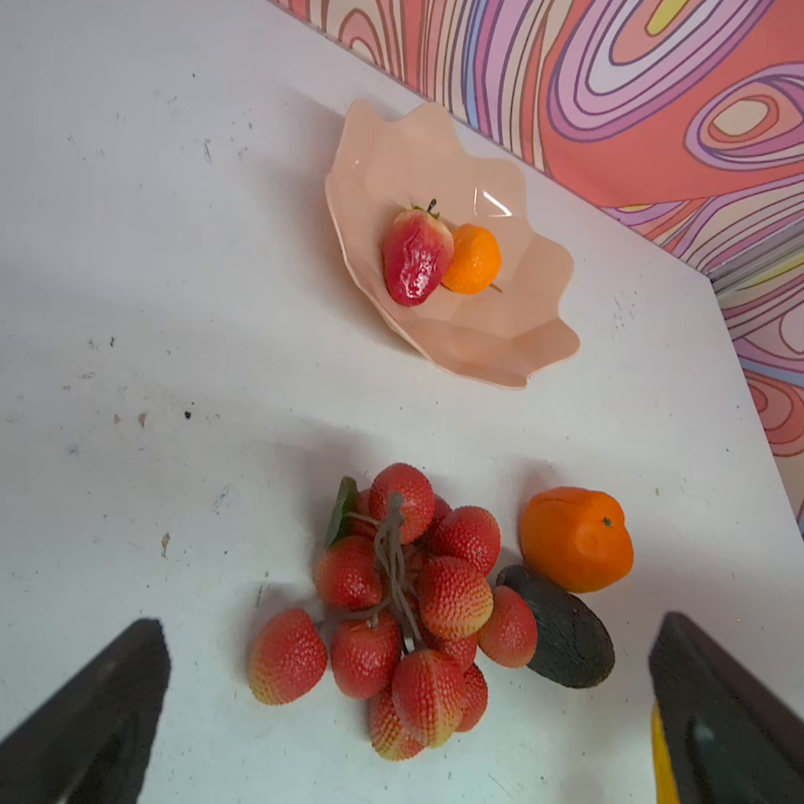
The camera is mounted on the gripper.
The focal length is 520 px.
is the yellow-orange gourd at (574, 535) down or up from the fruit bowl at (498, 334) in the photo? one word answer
down

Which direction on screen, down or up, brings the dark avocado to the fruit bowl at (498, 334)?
up

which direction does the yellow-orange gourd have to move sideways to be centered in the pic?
left

